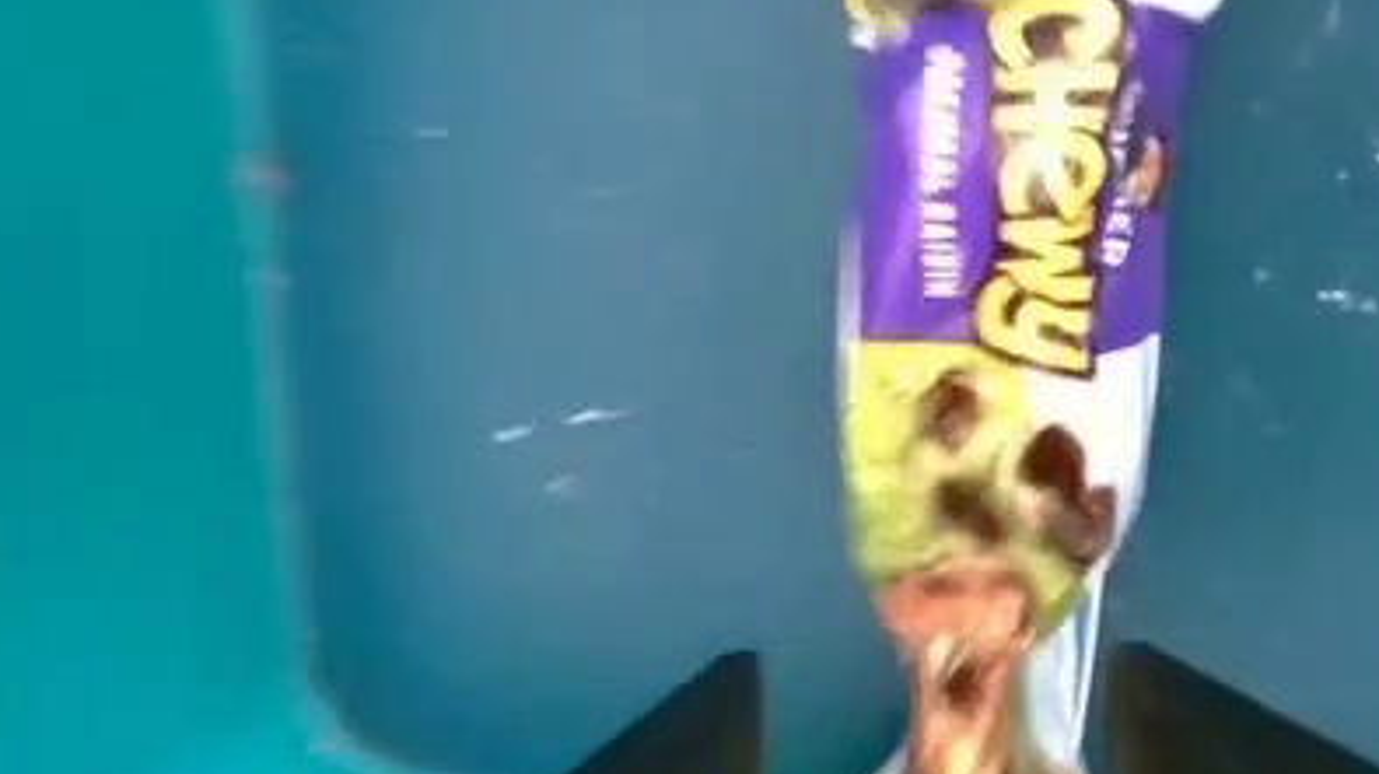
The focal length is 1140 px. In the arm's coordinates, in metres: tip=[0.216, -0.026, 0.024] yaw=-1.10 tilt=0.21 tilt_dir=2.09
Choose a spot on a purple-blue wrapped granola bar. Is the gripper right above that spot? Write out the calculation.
Purple-blue wrapped granola bar: at (985, 369)
Spot straight below the gripper: (931, 662)
Error right in the image ≈ 0.004 m
Error up in the image ≈ 0.028 m
Image right, in the arm's axes = (cos(yaw), sin(yaw)) = (cos(-1.10), sin(-1.10)) = (0.454, -0.891)
Image up, in the arm's axes = (-sin(yaw), cos(yaw)) = (0.891, 0.454)
Move = error right × image right + error up × image up = 0.004 × (0.454, -0.891) + 0.028 × (0.891, 0.454) = (0.027, 0.009) m
Goal = tip + move = (0.216, -0.026) + (0.027, 0.009) = (0.243, -0.017) m
Length of the move = √(0.027² + 0.009²) = 0.028 m
Lined up (within 0.02 m)? 0.028 ≥ 0.02, so no
